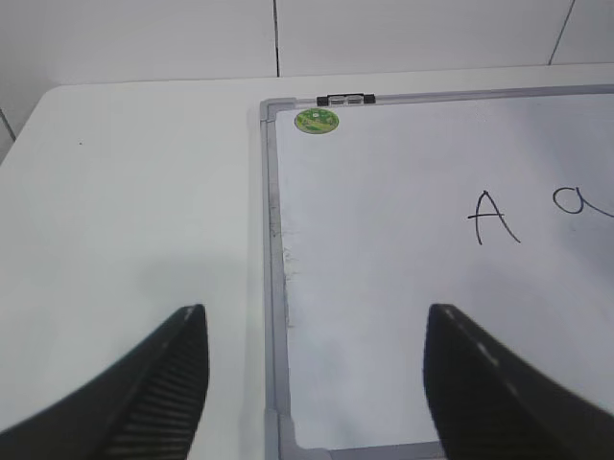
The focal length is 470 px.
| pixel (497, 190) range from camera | 0.491 m |
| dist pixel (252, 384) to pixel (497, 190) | 0.314 m |
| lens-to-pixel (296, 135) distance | 0.556 m |
